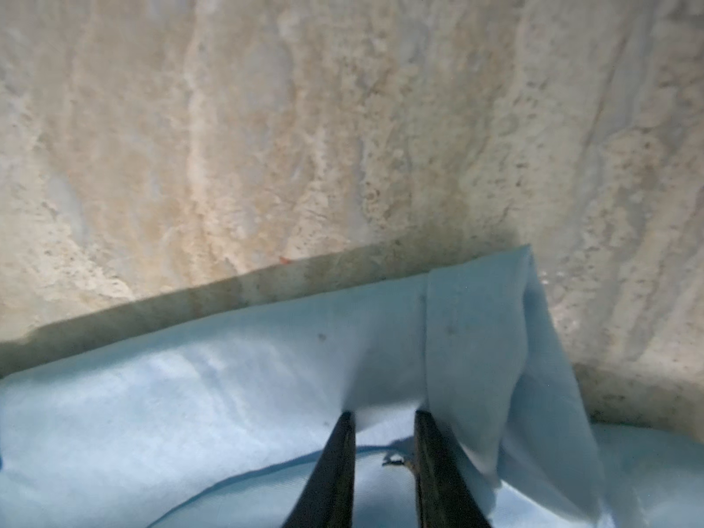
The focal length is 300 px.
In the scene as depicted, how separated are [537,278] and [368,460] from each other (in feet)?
0.227

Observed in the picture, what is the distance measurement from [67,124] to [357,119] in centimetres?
7.8

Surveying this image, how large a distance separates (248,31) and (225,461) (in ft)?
0.373

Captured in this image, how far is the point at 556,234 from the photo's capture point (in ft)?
0.214

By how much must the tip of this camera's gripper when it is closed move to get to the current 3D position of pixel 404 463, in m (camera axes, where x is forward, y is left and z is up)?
(-0.007, -0.007, -0.006)

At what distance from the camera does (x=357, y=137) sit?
6.9cm

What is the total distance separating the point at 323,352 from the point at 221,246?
4.1 centimetres

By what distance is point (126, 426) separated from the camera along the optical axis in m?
0.101

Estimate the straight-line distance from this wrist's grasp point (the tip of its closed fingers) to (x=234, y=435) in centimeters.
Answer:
4.4

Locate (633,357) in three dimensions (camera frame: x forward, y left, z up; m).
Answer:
(0.071, -0.075, -0.023)

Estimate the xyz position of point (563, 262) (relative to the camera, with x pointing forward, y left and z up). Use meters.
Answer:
(0.067, -0.052, 0.000)

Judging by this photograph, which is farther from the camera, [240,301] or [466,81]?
[240,301]

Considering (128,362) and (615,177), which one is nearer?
(615,177)

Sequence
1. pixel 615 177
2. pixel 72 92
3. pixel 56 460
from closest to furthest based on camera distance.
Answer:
1. pixel 615 177
2. pixel 72 92
3. pixel 56 460

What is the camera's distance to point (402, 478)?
0.293 ft

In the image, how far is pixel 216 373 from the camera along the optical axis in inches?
3.45

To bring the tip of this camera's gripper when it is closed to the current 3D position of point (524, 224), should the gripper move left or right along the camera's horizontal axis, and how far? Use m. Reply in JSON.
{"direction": "right", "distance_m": 0.032}

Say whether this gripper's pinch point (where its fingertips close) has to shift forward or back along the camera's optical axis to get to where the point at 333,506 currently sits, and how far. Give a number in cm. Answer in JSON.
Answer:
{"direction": "back", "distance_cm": 2.8}

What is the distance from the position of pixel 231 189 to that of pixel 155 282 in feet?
0.137

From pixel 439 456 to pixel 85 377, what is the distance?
0.344ft

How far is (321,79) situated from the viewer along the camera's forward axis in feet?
0.216

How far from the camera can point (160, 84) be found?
0.248ft

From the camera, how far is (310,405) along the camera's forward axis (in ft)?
0.279

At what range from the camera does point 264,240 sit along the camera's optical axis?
85 mm

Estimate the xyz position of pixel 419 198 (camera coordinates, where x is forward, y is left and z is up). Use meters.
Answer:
(0.070, -0.017, 0.015)

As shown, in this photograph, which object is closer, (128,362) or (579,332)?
(579,332)

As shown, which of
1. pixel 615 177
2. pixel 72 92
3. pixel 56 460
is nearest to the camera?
pixel 615 177
